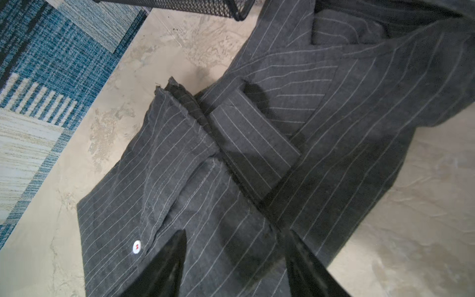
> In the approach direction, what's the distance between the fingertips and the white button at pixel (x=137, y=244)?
5.2 cm.
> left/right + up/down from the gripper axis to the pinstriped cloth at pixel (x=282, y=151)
Shift 4.2 cm right and 2.2 cm up.
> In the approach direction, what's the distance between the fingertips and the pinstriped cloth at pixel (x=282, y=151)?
6.0 cm.
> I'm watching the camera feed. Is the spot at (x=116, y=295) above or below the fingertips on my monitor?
In the picture, the spot at (x=116, y=295) is below the fingertips.
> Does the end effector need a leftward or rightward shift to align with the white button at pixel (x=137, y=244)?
The white button at pixel (x=137, y=244)? left.
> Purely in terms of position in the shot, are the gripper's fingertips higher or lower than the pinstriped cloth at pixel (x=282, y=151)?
The gripper's fingertips are lower in the shot.
